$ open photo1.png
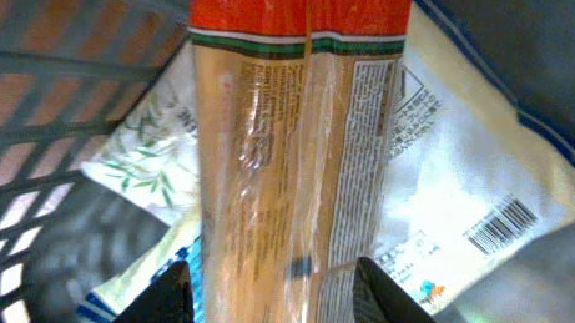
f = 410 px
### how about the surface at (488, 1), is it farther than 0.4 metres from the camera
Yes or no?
no

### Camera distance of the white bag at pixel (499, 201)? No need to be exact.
approximately 0.17 metres

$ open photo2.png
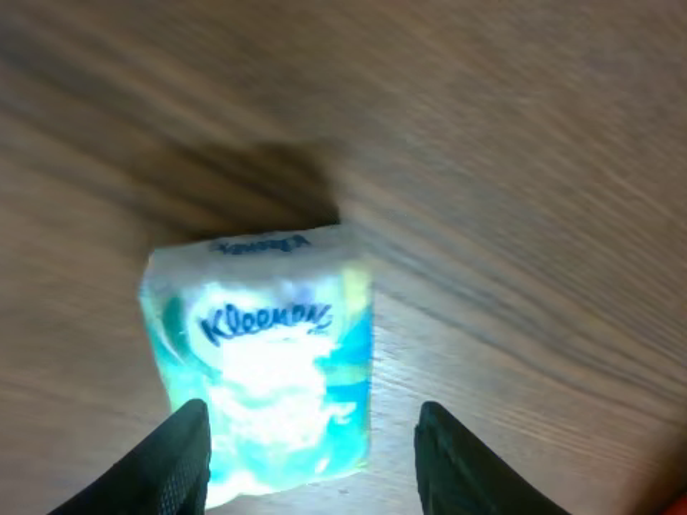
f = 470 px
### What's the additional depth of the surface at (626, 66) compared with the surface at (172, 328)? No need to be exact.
approximately 0.03 metres

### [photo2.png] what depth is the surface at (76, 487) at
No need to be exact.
approximately 0.15 metres

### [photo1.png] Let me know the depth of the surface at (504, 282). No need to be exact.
approximately 0.20 metres

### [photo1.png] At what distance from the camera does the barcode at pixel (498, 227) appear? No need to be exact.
approximately 0.18 metres

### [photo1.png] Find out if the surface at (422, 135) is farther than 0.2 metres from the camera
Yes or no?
no

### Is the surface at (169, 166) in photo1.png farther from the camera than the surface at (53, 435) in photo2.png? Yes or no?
yes

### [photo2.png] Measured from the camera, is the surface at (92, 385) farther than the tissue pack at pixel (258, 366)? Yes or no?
yes

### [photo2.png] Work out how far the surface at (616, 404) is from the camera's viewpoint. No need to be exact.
approximately 0.20 metres

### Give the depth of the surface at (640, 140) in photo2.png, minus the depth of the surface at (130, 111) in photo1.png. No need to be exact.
-0.06 metres

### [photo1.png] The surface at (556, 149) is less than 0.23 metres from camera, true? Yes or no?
yes

